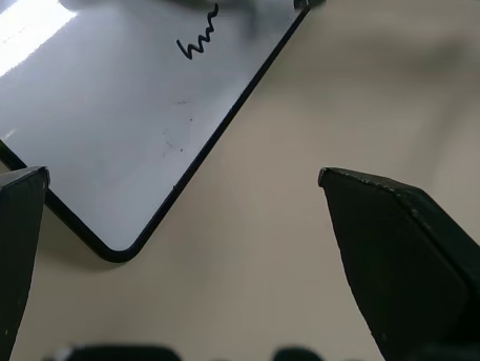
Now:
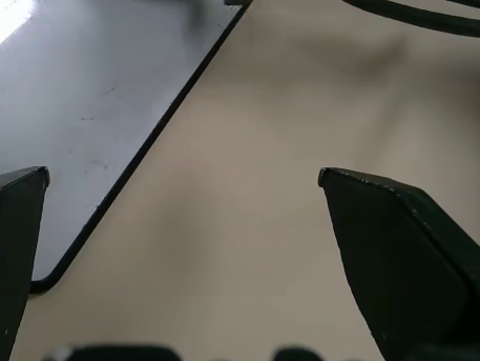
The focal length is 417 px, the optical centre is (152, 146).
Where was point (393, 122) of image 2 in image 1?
[478, 114]
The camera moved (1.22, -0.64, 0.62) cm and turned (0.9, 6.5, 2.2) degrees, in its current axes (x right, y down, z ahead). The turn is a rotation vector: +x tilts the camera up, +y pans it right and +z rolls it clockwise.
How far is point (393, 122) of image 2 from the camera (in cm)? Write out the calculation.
Match in image 1: (478, 114)
Lens distortion: too large to triangulate
Depth by eye ≈ 22.6 cm
